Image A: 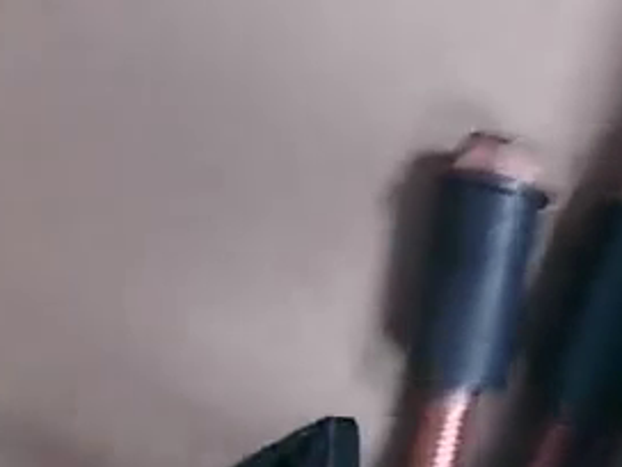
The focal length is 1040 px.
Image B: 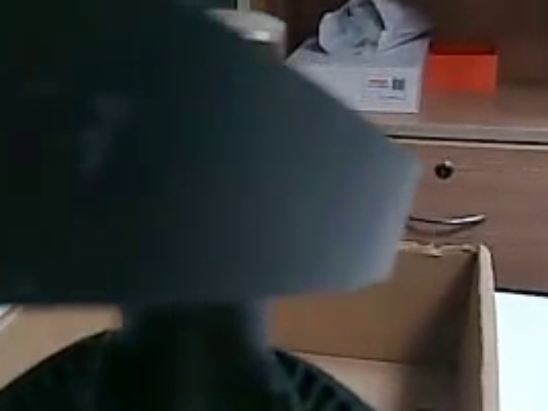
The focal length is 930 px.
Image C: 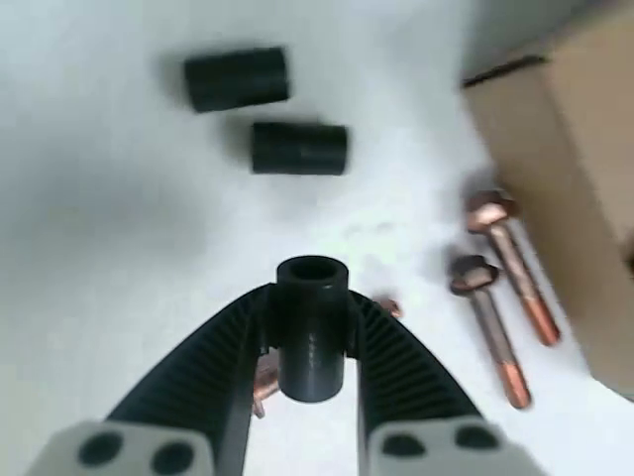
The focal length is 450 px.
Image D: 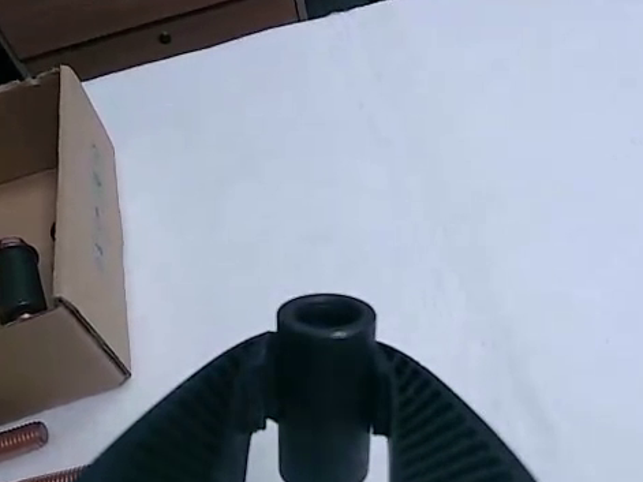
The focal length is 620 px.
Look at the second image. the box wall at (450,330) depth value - 331 millimetres
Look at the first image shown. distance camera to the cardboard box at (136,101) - 193 millimetres
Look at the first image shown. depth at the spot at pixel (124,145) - 193 millimetres
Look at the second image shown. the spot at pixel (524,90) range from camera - 1082 millimetres
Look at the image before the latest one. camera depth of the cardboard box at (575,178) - 137 millimetres
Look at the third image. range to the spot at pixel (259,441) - 188 millimetres
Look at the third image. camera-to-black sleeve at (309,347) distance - 119 millimetres
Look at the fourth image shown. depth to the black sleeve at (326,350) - 119 millimetres
